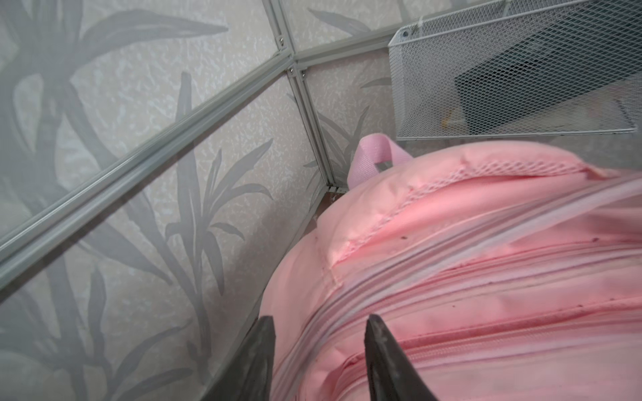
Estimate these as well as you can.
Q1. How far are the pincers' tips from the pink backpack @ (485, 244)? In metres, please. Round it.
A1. 0.09 m

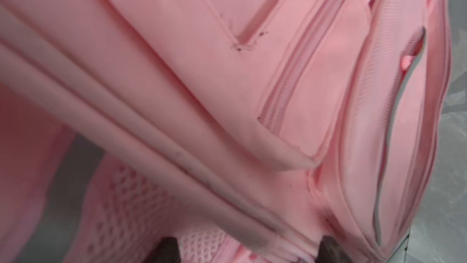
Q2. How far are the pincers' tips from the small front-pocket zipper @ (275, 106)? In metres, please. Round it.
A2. 0.05 m

